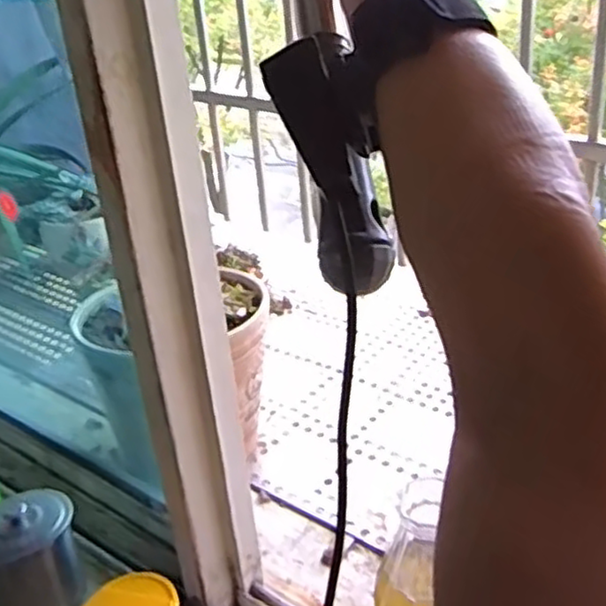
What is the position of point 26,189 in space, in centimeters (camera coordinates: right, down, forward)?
(-59.1, -25.8, 158.5)

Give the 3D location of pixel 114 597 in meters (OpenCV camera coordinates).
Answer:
(-0.125, 0.202, 0.522)

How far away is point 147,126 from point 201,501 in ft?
0.981

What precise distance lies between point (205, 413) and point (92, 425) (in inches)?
18.45

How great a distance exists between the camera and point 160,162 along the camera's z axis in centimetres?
45.0

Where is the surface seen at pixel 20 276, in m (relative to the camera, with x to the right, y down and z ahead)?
(-0.523, -0.060, 1.395)

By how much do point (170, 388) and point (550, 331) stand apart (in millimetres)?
358

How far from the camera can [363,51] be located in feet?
0.878

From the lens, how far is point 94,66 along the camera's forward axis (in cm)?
39.9

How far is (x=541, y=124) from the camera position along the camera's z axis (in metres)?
0.223

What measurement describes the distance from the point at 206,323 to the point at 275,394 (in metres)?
0.485

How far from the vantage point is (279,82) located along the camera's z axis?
298 mm

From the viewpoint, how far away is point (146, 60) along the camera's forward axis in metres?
0.417

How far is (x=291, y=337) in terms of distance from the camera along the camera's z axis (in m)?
1.127

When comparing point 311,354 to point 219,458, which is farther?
point 311,354

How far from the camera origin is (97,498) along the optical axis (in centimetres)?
75.5

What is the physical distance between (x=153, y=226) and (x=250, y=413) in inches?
16.17

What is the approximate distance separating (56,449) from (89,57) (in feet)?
1.705

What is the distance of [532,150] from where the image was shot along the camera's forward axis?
0.702ft
